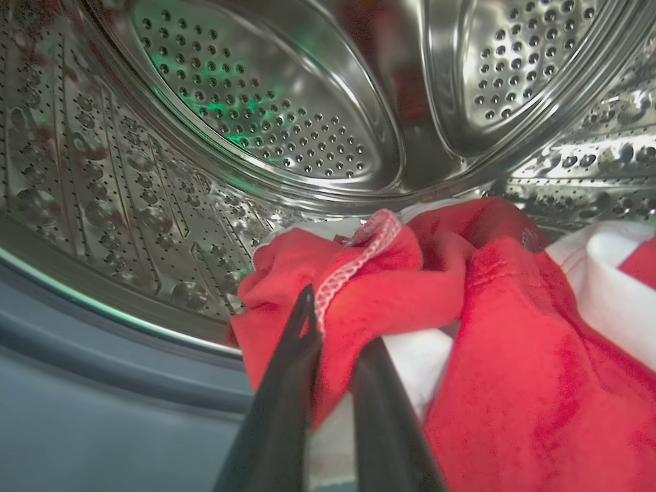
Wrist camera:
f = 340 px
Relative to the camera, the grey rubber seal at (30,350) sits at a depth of 12.6 cm.
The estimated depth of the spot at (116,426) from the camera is 13.1 cm.
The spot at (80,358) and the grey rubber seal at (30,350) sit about 1.8 cm from each other.
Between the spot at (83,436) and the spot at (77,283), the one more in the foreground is the spot at (83,436).
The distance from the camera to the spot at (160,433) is 14.0 cm.
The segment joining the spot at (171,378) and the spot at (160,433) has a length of 2.5 cm.
